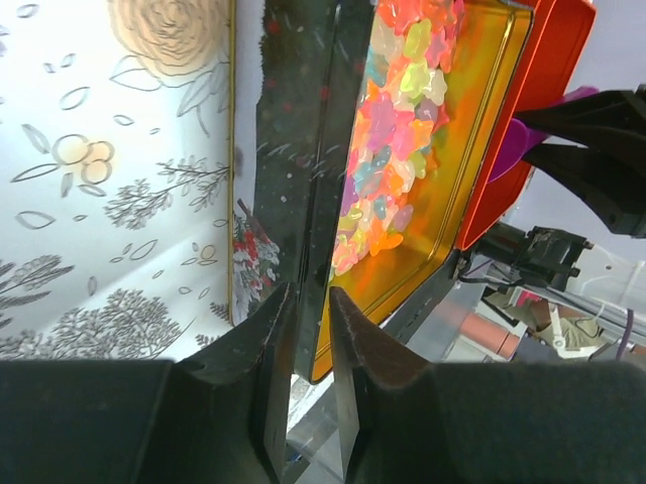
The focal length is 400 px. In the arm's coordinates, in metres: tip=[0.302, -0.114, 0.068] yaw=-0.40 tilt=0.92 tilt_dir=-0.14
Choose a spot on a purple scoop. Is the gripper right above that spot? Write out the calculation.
Purple scoop: at (521, 138)
Going straight down, the gripper lands at: (269, 269)
Error right in the picture ≈ 0.268 m
Error up in the picture ≈ -0.025 m (measured parallel to the ground, though from here the point appears above the landing spot)
Picture right, in the arm's axes = (cos(yaw), sin(yaw)) = (cos(-0.40), sin(-0.40)) = (0.921, -0.389)
Picture up, in the arm's axes = (-sin(yaw), cos(yaw)) = (0.389, 0.921)
Move = error right × picture right + error up × picture up = 0.268 × (0.921, -0.389) + (-0.025) × (0.389, 0.921) = (0.237, -0.127) m
Target = tip + move = (0.302, -0.114) + (0.237, -0.127) = (0.539, -0.241) m
Length of the move = √(0.237² + (-0.127)²) = 0.269 m
Lined up (within 0.02 m)? 0.269 ≥ 0.02, so no
